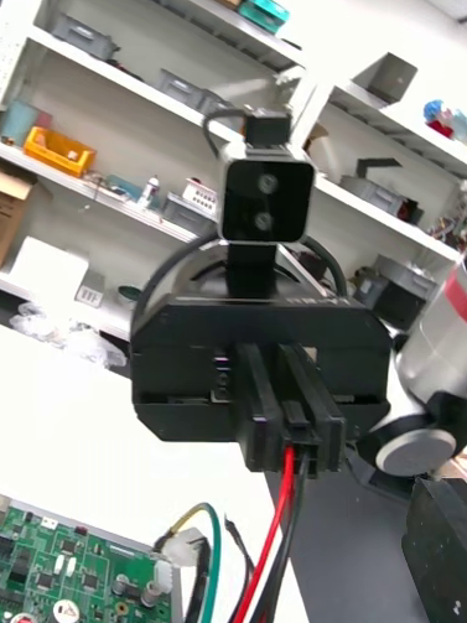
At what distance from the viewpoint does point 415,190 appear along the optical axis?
2.978 metres

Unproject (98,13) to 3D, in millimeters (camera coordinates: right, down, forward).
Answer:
(-687, -1528, 2333)

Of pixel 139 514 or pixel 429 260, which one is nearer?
pixel 139 514

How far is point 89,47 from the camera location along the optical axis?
2137 mm

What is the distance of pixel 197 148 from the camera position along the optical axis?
2.636 m

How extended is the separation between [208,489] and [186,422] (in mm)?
647

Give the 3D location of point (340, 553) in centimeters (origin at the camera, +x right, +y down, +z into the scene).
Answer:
(44.2, 100.7, 211.8)

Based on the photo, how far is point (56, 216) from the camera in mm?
2665

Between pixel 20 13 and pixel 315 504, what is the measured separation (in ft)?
8.620

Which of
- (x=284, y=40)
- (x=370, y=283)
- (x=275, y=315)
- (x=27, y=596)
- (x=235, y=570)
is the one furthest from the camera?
(x=370, y=283)

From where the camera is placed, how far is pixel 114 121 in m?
2.512

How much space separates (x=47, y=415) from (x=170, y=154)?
2.115 metres

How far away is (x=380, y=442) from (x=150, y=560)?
0.224 meters

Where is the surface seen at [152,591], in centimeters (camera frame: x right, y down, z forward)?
(-6.3, 21.7, 38.6)

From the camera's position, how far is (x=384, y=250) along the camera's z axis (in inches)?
125.26

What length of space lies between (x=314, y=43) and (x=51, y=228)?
1778 millimetres

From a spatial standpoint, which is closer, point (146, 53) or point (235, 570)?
point (235, 570)

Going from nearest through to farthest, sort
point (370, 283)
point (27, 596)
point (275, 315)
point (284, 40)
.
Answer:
1. point (275, 315)
2. point (27, 596)
3. point (284, 40)
4. point (370, 283)

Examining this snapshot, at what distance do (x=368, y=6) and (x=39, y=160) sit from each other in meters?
1.949

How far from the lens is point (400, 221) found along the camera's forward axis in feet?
8.807

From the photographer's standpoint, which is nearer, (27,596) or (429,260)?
(27,596)

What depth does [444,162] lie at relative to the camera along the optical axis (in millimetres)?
2809

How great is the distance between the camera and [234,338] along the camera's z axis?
8.93 inches
